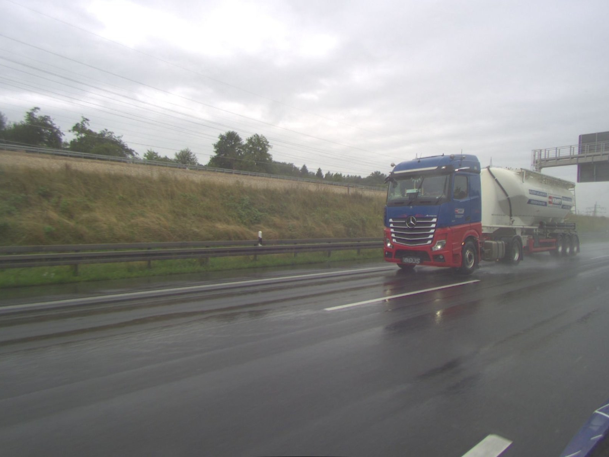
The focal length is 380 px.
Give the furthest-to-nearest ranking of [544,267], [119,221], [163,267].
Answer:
[119,221]
[544,267]
[163,267]

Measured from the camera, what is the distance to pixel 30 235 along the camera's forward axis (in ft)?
40.9

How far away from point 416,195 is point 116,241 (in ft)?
35.3

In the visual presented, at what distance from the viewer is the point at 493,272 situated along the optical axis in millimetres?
11952

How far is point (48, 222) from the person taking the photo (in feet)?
43.8

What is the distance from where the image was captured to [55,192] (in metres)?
15.3

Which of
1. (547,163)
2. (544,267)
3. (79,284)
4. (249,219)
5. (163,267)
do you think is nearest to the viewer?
(79,284)

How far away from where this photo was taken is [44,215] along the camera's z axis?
43.7 ft

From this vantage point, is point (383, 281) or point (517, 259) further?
point (517, 259)

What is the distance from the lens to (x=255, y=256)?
14.5 m

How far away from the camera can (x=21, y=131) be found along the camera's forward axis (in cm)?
6411

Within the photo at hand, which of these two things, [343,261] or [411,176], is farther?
[343,261]

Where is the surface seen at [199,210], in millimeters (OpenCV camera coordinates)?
(-5064, -825, 18220)

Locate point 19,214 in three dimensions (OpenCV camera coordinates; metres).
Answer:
(-9.84, -0.45, 13.04)

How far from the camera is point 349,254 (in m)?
17.2

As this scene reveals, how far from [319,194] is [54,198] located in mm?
16299

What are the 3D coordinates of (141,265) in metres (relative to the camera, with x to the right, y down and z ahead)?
(-5.12, 1.12, 11.89)

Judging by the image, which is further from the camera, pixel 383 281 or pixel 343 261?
pixel 343 261

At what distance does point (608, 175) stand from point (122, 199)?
4274 cm

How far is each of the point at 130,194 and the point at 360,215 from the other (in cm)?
1417

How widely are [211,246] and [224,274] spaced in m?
3.11

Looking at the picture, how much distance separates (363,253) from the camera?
1790 cm

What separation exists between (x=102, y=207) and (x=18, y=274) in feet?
20.7
